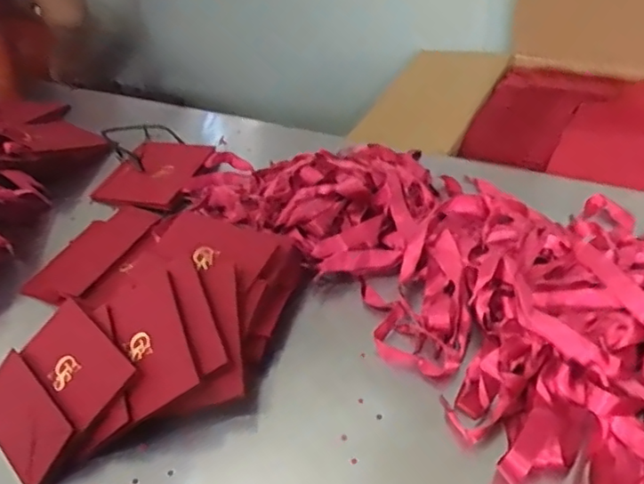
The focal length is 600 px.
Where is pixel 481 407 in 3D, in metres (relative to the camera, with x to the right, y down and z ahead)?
(0.145, 0.149, 0.540)

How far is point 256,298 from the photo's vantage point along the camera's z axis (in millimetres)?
609

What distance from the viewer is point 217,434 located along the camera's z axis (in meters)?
0.556

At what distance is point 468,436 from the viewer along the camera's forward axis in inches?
20.48

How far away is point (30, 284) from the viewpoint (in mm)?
704

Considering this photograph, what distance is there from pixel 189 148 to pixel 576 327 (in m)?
0.587

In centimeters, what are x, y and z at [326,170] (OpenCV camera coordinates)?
(0.6, -8.8, 73.0)

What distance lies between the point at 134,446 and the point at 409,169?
0.439 meters

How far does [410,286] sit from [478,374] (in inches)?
5.47

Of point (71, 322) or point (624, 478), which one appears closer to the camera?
point (624, 478)

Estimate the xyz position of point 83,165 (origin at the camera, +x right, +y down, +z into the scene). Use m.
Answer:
(-0.347, -0.112, 0.867)

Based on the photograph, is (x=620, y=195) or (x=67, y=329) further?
(x=620, y=195)

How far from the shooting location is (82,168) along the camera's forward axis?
2.840ft

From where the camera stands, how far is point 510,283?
585mm

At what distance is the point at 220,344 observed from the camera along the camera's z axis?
559mm

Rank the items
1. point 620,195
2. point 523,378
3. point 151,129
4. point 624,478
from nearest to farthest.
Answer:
point 624,478 → point 523,378 → point 620,195 → point 151,129

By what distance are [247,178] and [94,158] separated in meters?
0.242

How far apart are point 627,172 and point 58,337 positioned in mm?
772

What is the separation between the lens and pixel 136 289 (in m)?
0.622

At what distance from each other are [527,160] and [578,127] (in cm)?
9.8

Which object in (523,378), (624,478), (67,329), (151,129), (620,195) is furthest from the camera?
(151,129)

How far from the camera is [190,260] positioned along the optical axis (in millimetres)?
634

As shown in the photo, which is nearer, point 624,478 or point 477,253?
point 624,478
